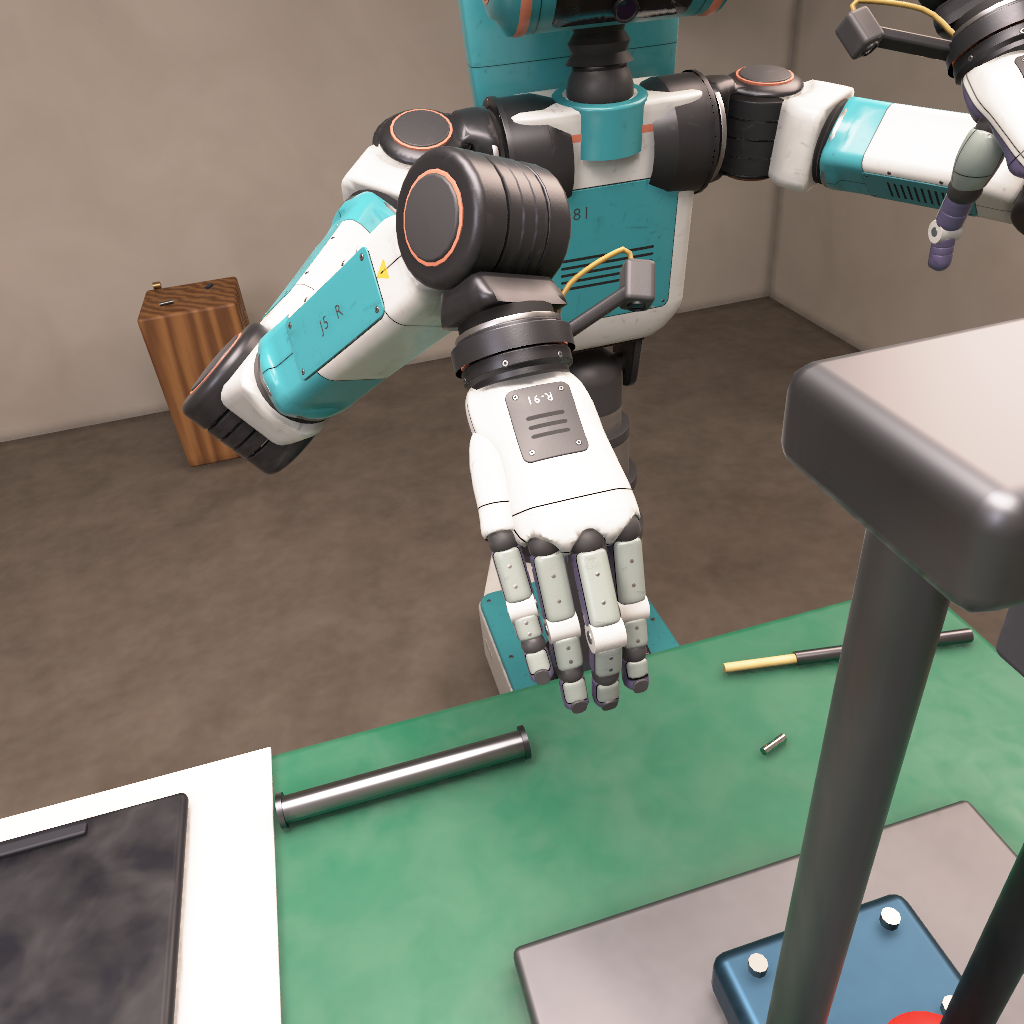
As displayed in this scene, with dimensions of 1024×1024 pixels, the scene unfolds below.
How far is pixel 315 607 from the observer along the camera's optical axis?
6.428ft

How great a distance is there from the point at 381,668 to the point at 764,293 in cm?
245.0

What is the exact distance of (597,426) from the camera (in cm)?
41.2

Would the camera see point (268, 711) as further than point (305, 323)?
Yes

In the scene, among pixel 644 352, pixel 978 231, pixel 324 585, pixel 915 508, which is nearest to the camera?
pixel 915 508

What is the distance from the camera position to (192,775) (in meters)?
0.627

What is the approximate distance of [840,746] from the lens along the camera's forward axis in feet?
0.613

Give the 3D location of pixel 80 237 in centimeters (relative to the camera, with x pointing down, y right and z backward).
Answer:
(-88.2, -138.6, -258.6)

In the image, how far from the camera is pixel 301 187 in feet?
8.808

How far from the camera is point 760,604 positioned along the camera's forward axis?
1835mm

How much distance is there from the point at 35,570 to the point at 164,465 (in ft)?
1.815

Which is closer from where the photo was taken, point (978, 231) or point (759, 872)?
point (759, 872)

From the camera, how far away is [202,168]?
8.454 feet

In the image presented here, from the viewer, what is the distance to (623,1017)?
44.6 centimetres

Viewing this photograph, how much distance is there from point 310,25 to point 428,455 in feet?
4.441

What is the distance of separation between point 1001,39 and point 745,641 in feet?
1.530

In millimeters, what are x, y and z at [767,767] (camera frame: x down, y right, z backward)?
(188, 188, -593)

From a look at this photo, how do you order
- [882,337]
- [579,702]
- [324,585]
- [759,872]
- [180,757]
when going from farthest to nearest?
[882,337] → [324,585] → [180,757] → [759,872] → [579,702]

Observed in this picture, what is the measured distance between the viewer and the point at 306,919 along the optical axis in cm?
52.7

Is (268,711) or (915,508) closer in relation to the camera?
(915,508)

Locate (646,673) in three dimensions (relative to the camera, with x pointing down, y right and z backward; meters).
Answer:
(0.083, 0.069, -0.414)

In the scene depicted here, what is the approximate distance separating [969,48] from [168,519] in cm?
225.8

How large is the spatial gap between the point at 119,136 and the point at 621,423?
215.7 centimetres
